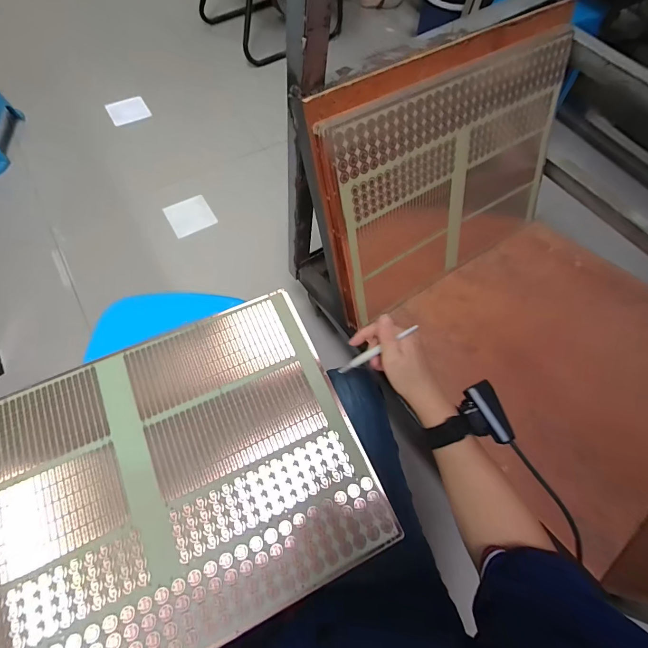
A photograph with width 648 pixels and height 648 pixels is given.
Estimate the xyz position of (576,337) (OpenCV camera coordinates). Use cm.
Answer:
(61.4, 3.3, 83.8)

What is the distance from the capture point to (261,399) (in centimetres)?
51.3

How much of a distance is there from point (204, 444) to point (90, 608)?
21.3cm

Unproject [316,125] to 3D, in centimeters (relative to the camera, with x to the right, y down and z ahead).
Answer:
(-1.1, -28.0, 48.6)

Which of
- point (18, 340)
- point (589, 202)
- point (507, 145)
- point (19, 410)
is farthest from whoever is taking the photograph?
point (18, 340)

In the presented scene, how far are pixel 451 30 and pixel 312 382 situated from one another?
62.0 cm

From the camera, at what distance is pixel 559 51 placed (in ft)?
2.124

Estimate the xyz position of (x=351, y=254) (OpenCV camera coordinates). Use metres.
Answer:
(0.051, -0.127, 0.629)

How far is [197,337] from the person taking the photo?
550mm

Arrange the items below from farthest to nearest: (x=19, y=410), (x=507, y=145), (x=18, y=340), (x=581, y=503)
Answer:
1. (x=18, y=340)
2. (x=507, y=145)
3. (x=581, y=503)
4. (x=19, y=410)

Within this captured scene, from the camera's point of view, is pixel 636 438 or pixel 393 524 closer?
pixel 393 524

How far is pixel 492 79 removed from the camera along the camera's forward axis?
599mm

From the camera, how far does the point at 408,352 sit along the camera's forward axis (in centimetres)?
40.5

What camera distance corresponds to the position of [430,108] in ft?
1.842

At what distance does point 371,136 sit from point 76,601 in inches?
28.46

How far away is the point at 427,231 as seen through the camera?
75.9 centimetres

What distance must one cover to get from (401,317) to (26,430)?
685 millimetres

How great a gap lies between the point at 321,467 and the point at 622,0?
208.1 centimetres

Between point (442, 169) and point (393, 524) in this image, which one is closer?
point (393, 524)

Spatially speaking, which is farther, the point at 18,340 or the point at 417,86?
the point at 18,340

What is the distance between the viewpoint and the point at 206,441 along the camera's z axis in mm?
486

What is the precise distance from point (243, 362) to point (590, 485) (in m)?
0.584

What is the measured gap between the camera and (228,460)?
47.9 centimetres
